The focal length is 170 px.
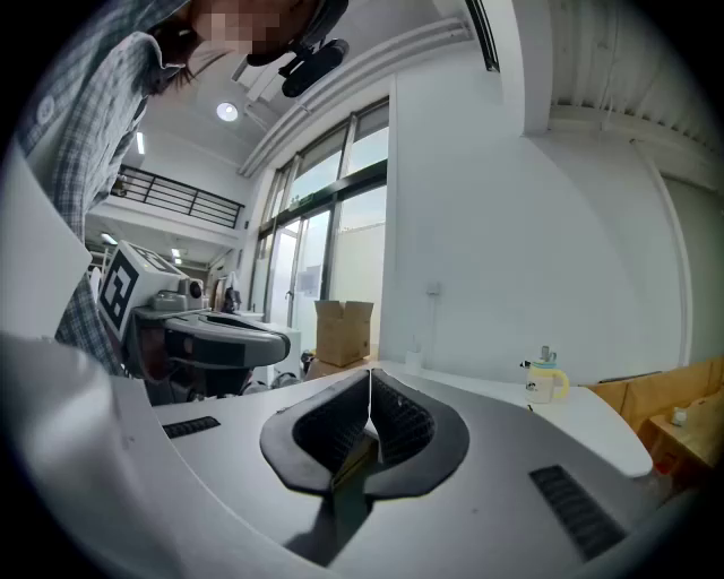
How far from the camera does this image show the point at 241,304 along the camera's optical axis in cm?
336.3

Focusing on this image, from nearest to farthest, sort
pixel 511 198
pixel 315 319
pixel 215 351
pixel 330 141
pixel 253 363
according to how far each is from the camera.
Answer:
pixel 215 351, pixel 253 363, pixel 511 198, pixel 315 319, pixel 330 141

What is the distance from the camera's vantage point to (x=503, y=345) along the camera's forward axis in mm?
764

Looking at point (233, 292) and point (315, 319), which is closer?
point (315, 319)

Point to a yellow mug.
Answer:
[546, 383]

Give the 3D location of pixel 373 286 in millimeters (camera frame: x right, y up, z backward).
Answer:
(75, 7, -1687)

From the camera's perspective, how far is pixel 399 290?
1175 millimetres

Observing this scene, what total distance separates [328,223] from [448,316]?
185.0cm

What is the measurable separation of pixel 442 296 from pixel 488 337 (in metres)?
0.358

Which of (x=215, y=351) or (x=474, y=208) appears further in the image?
(x=474, y=208)

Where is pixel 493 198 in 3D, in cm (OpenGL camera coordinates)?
(80.9, 56.6, -86.0)

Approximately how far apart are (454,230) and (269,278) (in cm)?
305.8

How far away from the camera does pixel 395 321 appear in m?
1.160

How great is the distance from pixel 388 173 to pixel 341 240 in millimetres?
976

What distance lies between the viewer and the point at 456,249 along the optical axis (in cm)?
98.5

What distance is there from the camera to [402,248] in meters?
1.203

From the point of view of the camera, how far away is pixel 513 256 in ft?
2.578

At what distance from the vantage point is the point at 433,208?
1093mm
